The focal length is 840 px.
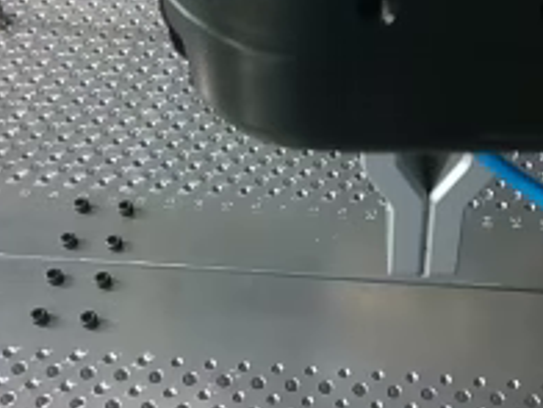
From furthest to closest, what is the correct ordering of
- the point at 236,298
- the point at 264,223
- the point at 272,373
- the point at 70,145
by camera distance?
the point at 70,145 > the point at 264,223 > the point at 236,298 > the point at 272,373

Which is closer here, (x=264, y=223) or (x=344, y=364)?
(x=344, y=364)

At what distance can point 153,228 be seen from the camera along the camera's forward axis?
57.7cm

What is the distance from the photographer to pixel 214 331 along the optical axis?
520mm

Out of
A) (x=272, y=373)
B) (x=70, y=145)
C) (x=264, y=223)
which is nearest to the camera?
(x=272, y=373)

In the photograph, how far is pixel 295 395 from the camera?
488 mm

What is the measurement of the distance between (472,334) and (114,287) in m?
0.227

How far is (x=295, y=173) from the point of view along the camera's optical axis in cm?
60.3

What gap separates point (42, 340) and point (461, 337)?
0.253 meters

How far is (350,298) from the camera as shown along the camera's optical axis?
1.735ft

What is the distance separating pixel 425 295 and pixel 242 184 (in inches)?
6.12

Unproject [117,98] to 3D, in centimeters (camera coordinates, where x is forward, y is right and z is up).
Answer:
(66.5, -11.7, 8.1)

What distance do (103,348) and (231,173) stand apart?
6.18 inches

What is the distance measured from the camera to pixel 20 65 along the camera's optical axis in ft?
2.287

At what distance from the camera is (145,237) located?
573 mm

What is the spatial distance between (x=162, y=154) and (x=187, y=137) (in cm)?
2.4

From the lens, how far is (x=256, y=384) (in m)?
0.498

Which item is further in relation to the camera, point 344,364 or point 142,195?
point 142,195

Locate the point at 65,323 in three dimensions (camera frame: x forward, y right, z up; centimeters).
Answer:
(53.2, -12.5, -7.3)

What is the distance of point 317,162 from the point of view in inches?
23.98

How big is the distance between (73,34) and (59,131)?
114 millimetres

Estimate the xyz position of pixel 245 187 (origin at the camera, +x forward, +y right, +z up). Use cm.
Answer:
(59.8, -1.8, 1.2)

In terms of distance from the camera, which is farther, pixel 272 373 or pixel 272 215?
pixel 272 215
